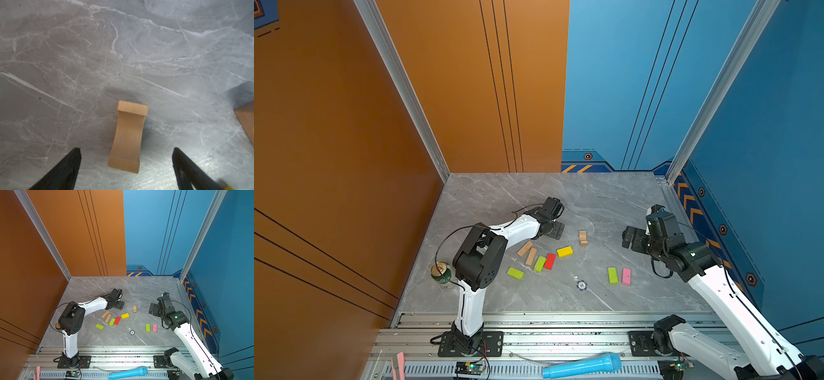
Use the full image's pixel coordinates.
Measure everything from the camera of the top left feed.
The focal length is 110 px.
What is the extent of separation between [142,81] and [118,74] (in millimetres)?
31

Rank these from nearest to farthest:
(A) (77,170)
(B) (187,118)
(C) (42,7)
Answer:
(A) (77,170), (B) (187,118), (C) (42,7)

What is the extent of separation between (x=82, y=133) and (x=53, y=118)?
0.043 meters

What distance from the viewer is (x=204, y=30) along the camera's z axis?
0.441 ft

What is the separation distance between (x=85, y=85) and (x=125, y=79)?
0.052 metres

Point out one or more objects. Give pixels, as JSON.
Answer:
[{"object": "notched block", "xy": [128, 131]}]

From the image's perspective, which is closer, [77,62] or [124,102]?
[124,102]

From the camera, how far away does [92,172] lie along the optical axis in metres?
0.129

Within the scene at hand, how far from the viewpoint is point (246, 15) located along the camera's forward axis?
13.3cm

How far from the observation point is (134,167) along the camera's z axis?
0.098 meters

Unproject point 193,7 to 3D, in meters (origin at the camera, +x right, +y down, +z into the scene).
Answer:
(0.087, -0.108, 0.138)

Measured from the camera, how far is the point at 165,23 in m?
0.139

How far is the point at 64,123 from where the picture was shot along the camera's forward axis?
0.449 ft

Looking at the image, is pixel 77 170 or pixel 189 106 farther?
pixel 189 106

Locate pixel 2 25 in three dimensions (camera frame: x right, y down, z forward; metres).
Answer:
(-0.185, -0.097, 0.156)

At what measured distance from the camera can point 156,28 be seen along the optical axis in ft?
0.457

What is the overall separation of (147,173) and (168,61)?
0.128 m

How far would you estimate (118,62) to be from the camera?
0.139 m
